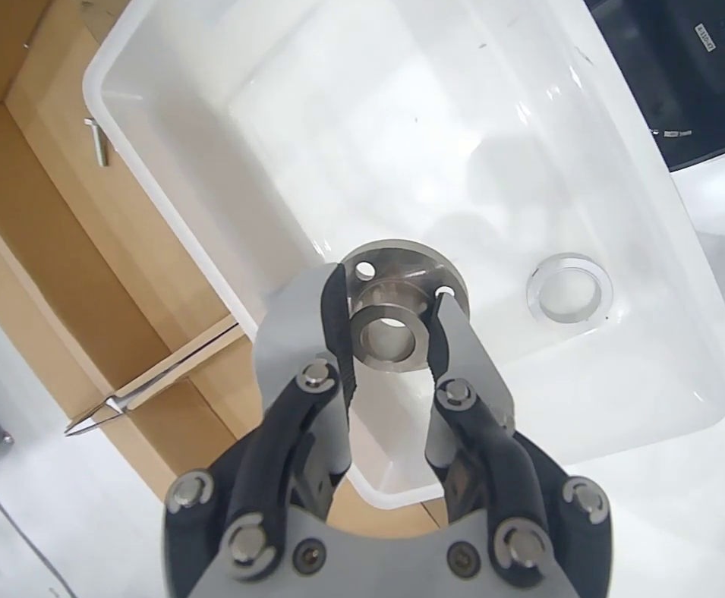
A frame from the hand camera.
Of the two, pixel (401,267) and pixel (323,105), the farther is pixel (323,105).
Of pixel (359,307) and pixel (464,265), the one sitting further away is pixel (464,265).
Of pixel (325,133) and pixel (669,133), the one sitting further away is pixel (669,133).
Pixel (686,373) appears at a camera distance of 9 inches.
